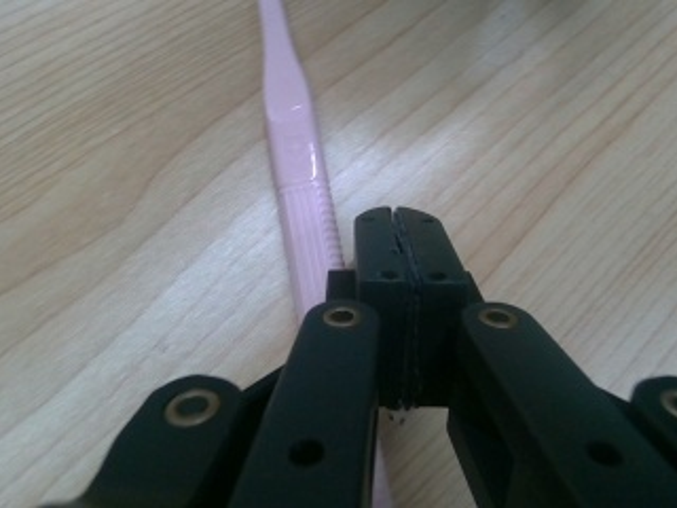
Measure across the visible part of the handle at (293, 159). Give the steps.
Physical size ≈ 1.3 cm
Edges: (271, 163), (321, 154)
Apparent size = √((321 - 271)² + (163 - 154)²) = 51 px
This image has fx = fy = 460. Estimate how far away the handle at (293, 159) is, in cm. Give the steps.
Distance = focal length · physical size / apparent size = 460 · 1.3 / 51 = 11.7 cm
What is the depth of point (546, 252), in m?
0.122
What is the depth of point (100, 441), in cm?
9.7
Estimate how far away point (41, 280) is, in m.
0.103
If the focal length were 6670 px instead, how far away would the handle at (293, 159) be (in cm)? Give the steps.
Distance = focal length · physical size / apparent size = 6670 · 1.3 / 51 = 170.0 cm
